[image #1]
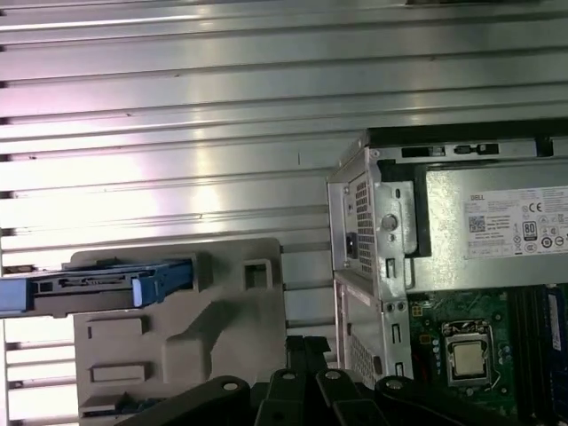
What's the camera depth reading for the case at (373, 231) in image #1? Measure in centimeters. About 21.0 centimeters from the camera.
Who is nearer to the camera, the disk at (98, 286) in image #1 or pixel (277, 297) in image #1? It's the disk at (98, 286) in image #1.
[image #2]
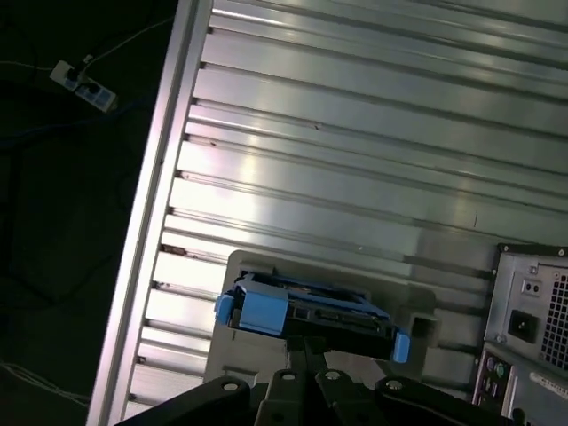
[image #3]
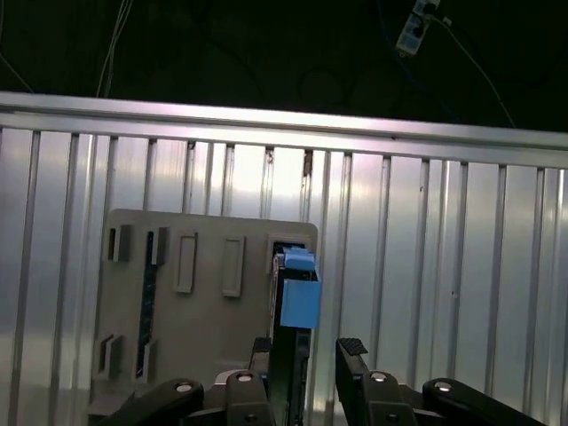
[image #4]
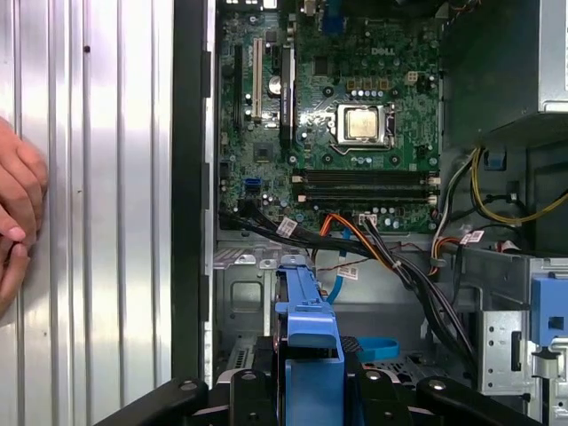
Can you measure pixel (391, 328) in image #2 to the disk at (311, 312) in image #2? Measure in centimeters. About 5.0 centimeters apart.
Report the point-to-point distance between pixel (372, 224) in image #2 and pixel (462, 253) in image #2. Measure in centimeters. Somewhere around 10.0 centimeters.
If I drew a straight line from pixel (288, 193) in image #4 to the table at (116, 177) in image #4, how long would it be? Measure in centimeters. Straight line: 20.3 centimeters.
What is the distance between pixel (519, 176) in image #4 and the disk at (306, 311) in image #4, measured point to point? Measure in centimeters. Approximately 38.1 centimeters.
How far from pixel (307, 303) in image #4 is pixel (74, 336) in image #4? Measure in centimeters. Around 37.5 centimeters.
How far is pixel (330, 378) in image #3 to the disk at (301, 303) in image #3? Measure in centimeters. The distance is about 19.7 centimeters.
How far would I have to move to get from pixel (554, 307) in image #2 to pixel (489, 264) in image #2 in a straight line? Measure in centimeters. About 7.4 centimeters, straight-line.
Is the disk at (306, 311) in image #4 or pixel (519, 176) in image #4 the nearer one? The disk at (306, 311) in image #4.
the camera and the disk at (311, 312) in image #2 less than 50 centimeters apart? Yes.
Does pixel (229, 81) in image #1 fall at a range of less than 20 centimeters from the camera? No.
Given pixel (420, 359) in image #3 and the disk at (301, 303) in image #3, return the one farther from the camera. The more distant is pixel (420, 359) in image #3.
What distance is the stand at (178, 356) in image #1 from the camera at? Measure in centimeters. Somewhere near 22.4 centimeters.
